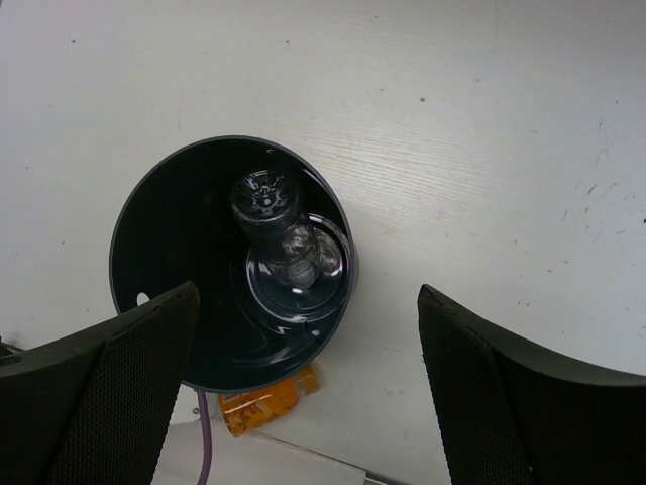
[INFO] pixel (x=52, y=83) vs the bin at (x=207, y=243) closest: The bin at (x=207, y=243)
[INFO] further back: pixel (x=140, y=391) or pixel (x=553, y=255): Pixel (x=553, y=255)
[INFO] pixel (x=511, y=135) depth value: 50 cm
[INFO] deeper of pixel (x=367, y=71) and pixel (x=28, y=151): Pixel (x=28, y=151)
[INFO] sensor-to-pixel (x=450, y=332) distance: 11 cm
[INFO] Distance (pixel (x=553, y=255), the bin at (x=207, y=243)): 41 cm
